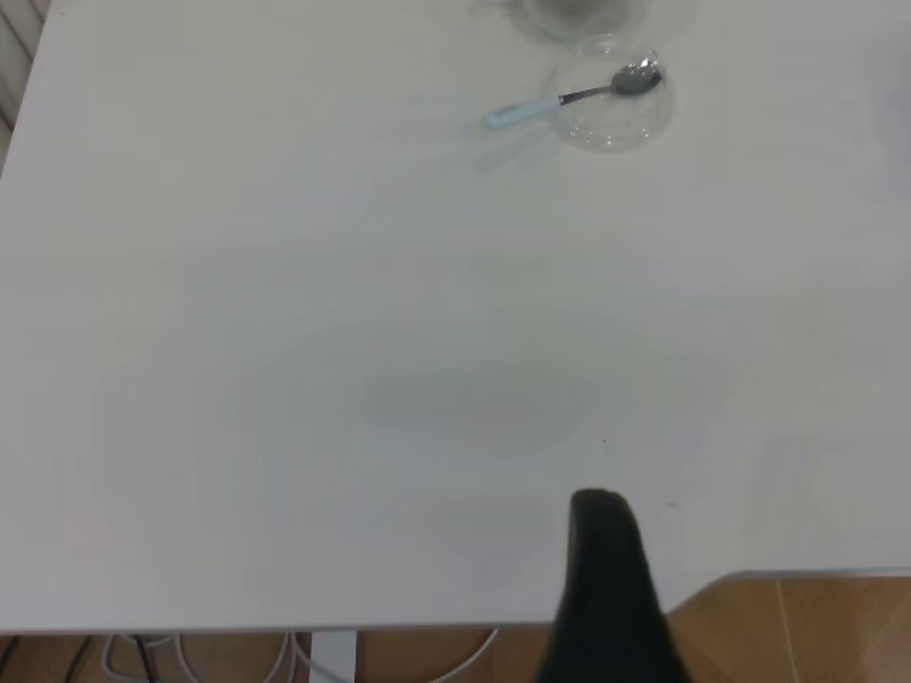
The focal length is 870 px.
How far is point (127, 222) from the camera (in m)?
0.55
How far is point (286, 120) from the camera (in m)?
0.58
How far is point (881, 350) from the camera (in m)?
0.50
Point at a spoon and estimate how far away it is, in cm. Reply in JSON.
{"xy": [634, 78], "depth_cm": 58.8}
